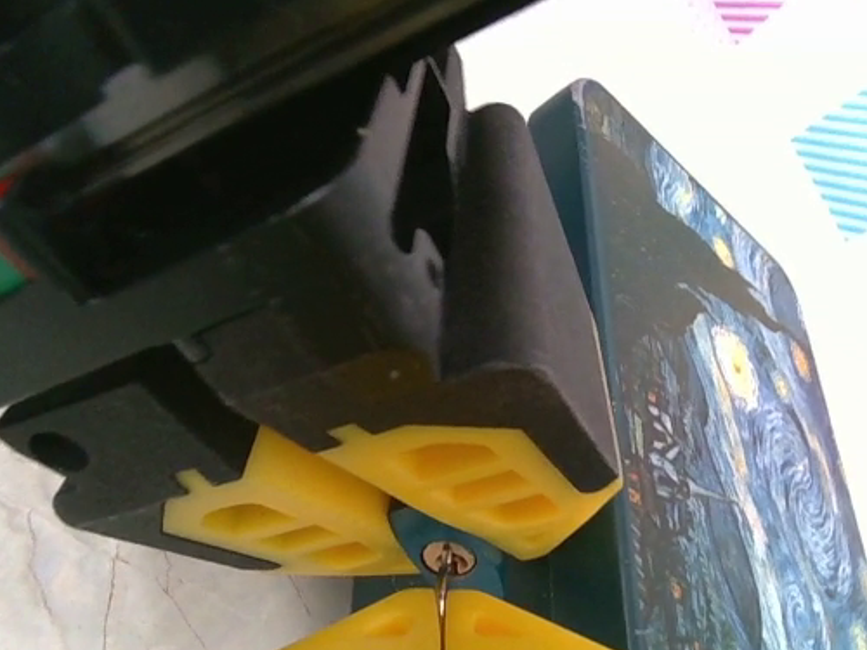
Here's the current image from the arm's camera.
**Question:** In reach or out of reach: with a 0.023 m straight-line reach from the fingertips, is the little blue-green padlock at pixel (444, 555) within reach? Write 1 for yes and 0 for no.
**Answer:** 1

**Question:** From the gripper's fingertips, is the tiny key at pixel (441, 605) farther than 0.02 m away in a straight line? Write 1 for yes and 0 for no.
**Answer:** 0

